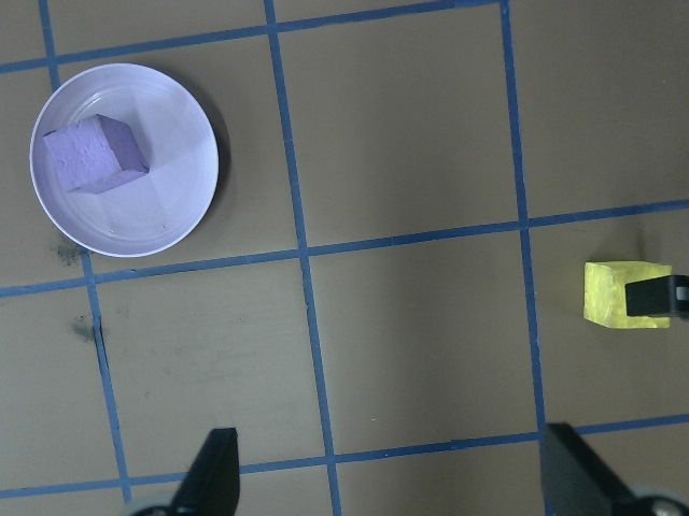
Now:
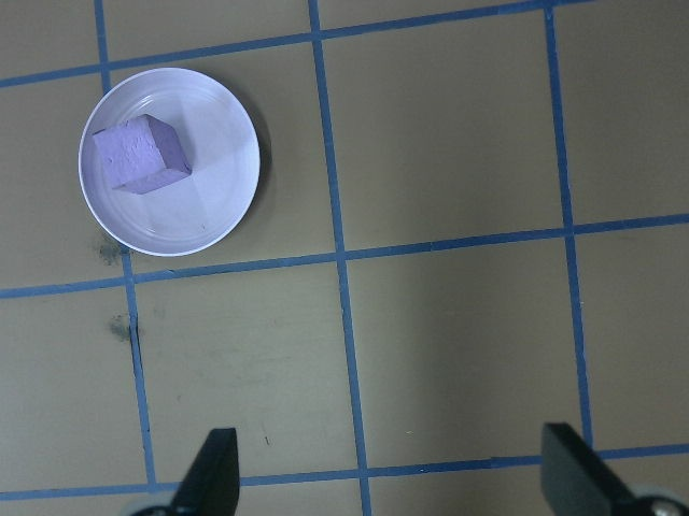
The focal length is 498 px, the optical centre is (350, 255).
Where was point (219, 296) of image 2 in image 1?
[182, 294]
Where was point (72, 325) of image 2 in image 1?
[34, 327]
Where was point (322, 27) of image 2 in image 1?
[278, 20]
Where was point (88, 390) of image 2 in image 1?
[54, 391]
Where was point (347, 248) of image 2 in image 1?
[309, 245]
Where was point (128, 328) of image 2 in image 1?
[92, 328]
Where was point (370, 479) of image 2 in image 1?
[338, 465]
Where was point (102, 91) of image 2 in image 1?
[51, 88]
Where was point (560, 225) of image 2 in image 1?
[515, 218]
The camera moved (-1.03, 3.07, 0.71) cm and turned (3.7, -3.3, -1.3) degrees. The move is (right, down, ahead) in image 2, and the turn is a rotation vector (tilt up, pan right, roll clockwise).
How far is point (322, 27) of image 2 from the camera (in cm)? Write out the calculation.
In image 1: (278, 20)
Lens distortion: small
Without the rotation = (278, 20) rotated by (-3.7, 3.3, 1.3) degrees = (313, 58)
Disparity in y = 58 - 27 = 31 px
Pixels from centre = 58 - 255 = -197 px
Depth = (focal length * move down - pixels from centre * move ahead) / disparity = (498 * 3.07 - (-197) * 0.71) / 31 = (1528.86 - (-139.87)) / 31 = 1668.73 / 31 = 53.8 cm
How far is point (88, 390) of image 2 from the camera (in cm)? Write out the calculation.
In image 1: (54, 391)
Lens distortion: small
Without the rotation = (54, 391) rotated by (-3.7, 3.3, 1.3) degrees = (83, 415)
Disparity in y = 415 - 390 = 25 px
Pixels from centre = 415 - 255 = 160 px
Depth = (focal length * move down - pixels from centre * move ahead) / disparity = (498 * 3.07 - 160 * 0.71) / 25 = (1528.86 - 113.6) / 25 = 1415.26 / 25 = 56.6 cm
